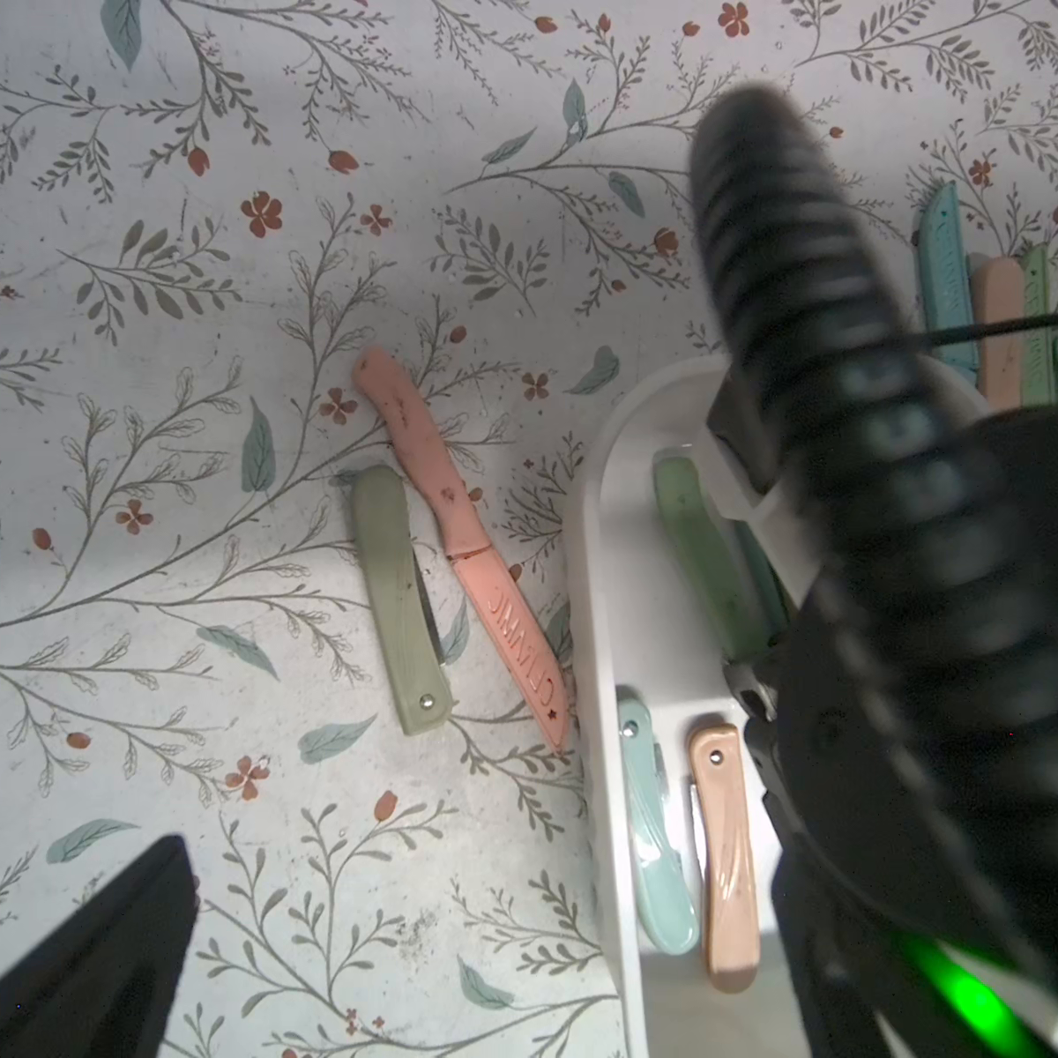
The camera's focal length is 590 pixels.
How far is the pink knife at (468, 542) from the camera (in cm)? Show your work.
True size ≈ 16.5 cm
Opposite edges: (366, 349), (566, 725)
Size in the image = √((566 - 366)² + (725 - 349)²) = 426 px
Depth = focal length × true size / size in the image = 590 × 16.5 / 426 = 22.9 cm
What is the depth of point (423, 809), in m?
0.239
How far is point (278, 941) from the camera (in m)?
0.228
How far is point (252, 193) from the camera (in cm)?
24.4
